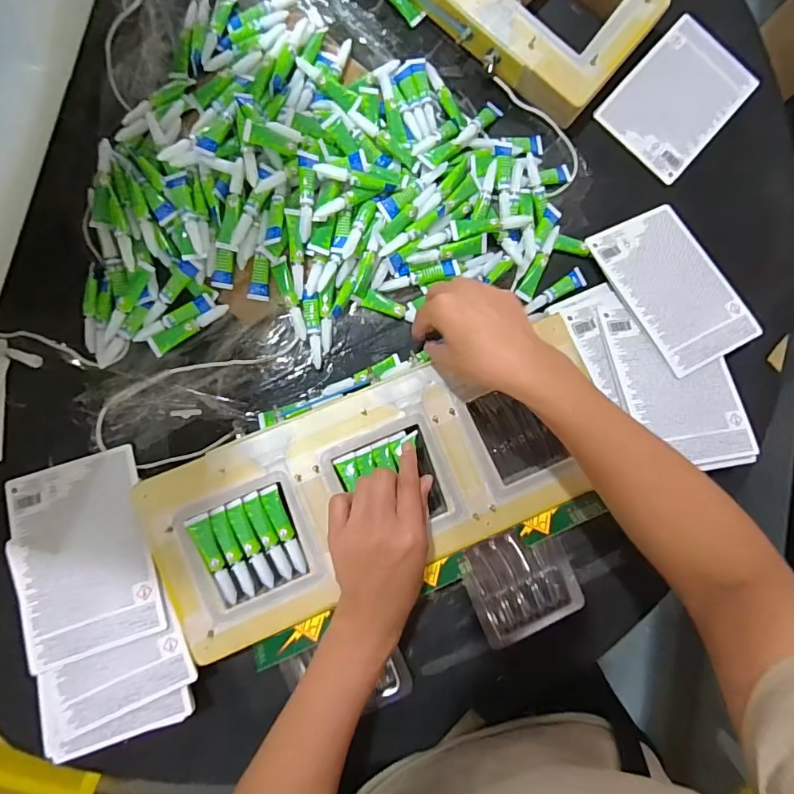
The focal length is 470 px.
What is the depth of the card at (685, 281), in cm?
48.5
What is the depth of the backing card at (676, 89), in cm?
52.4
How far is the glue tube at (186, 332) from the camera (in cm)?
45.3
